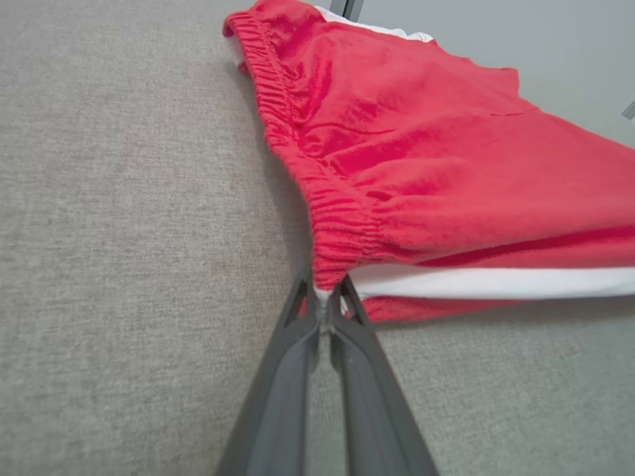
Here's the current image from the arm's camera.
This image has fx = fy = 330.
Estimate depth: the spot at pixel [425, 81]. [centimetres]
About 20.8cm from the camera.
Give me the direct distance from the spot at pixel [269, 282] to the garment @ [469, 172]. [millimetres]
That's roughly 118mm.
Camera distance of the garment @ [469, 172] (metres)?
The garment @ [469, 172] sits about 0.167m away.
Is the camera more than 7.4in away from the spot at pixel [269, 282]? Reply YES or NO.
NO
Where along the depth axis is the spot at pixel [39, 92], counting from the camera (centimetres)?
The spot at pixel [39, 92] sits about 14.9cm away.
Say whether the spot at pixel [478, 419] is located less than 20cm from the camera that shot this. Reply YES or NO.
YES
